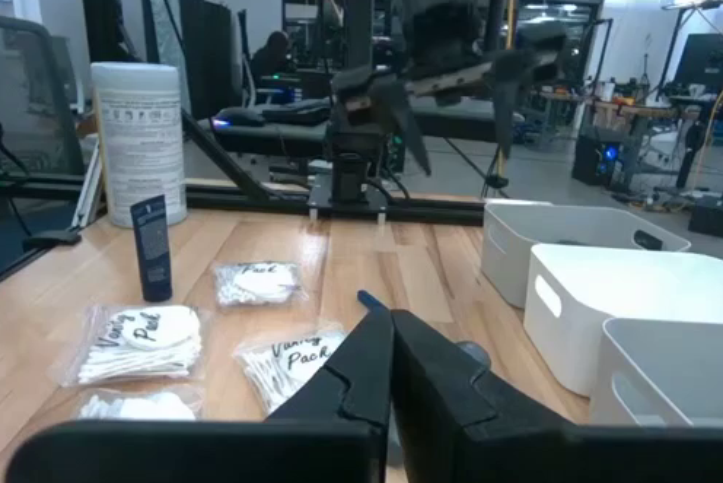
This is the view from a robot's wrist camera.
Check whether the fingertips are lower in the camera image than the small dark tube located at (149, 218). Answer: Yes.
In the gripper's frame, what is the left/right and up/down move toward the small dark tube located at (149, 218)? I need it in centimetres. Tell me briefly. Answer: It's 20.1 cm left and 7.5 cm down.
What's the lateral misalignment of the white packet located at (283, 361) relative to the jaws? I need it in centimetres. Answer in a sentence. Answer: The horizontal offset in the image from the tool tip to the white packet located at (283, 361) is 6.3 cm left.
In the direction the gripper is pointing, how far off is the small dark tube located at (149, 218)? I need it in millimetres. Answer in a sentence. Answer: The approach depth from the fingertips to the small dark tube located at (149, 218) is about 325 mm.
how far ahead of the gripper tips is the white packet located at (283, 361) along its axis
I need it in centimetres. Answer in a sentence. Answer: Along the tool axis, the white packet located at (283, 361) sits beyond the tool tip by 20.8 cm.
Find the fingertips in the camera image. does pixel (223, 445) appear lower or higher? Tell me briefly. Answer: Pixel (223, 445) is lower in the camera image.
